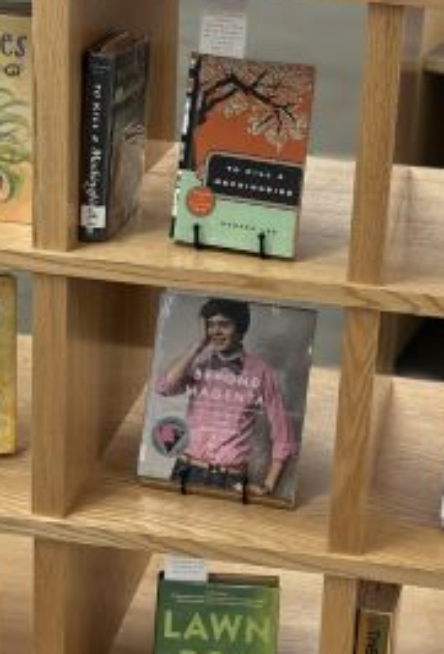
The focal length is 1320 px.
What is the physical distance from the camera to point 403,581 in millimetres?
1652

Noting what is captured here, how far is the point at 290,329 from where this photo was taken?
1.69 meters

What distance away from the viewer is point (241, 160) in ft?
5.10

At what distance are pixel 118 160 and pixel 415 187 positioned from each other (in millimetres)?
464

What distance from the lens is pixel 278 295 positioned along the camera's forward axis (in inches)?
60.7

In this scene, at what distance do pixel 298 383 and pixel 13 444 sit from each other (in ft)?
1.33

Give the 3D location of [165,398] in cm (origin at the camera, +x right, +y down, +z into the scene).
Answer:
(-7, 9, 172)

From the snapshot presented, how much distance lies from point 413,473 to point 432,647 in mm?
366

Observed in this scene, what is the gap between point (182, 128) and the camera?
1569 mm

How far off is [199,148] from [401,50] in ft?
0.90

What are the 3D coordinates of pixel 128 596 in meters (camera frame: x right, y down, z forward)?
(-0.14, 0.41, 2.11)

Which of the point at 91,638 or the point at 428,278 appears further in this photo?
the point at 91,638

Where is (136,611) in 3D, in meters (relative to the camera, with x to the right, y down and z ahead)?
(-0.13, 0.43, 2.11)

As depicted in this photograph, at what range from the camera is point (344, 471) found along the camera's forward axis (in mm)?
1620

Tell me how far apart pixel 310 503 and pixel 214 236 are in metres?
0.39

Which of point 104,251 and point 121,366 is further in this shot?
point 121,366

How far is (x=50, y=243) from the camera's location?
157 cm

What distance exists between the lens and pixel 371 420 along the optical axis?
5.31 feet

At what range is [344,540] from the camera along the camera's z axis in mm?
1649

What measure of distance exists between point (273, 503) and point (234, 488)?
54 mm
